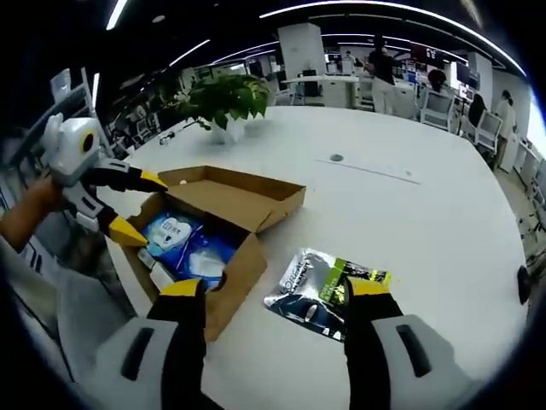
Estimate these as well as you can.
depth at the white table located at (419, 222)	27.0 cm
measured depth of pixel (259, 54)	443.1 cm
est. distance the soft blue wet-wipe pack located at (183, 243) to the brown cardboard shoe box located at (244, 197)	15.0 cm
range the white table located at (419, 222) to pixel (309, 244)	23.3 cm
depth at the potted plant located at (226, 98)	55.6 cm
